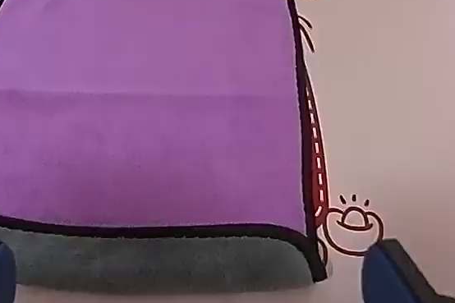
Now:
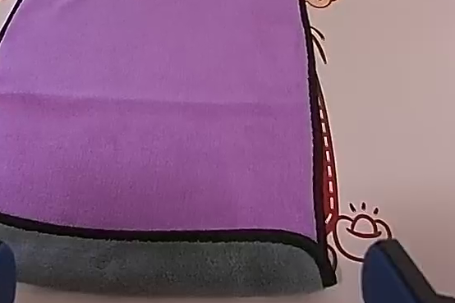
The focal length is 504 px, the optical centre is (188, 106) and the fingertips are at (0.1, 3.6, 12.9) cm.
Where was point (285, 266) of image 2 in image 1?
[273, 261]
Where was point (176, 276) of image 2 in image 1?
[161, 273]
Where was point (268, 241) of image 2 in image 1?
[257, 235]
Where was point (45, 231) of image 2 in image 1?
[30, 229]
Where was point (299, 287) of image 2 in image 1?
[290, 282]
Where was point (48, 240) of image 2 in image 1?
[33, 238]
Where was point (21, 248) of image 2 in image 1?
[6, 247]
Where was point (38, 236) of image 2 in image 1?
[23, 234]
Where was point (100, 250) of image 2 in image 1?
[85, 248]
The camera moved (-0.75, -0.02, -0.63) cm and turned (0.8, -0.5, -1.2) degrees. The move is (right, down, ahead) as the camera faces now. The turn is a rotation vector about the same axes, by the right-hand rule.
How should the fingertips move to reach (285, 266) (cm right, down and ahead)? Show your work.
Match in image 1: (273, 261)
Lens distortion: too large to triangulate
Estimated depth: about 29.9 cm
Right of the camera: about 6.0 cm
Down from the camera: about 10.0 cm
From the fingertips = (right, down, depth) - fingertips = (6.0, 10.0, 29.9) - (0.1, 3.6, 12.9) = (5.9, 6.4, 17.0) cm
If I closed now, would that point be between the fingertips? no
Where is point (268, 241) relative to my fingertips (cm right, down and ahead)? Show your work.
Match in image 1: (257, 235)
Lens distortion: small
Corrected for the turn = (257, 235) rotated by (-0.8, 0.5, 1.2) degrees = (259, 244)
Shift in x = 259 - 268 = -9 px, too small to triangulate
Estimated depth: about 30.9 cm
Right of the camera: about 5.1 cm
Down from the camera: about 8.5 cm
From the fingertips = (right, down, depth) - fingertips = (5.1, 8.5, 30.9) - (0.1, 3.6, 12.9) = (5.0, 4.9, 18.0) cm
If I closed now, would that point be between the fingertips? no
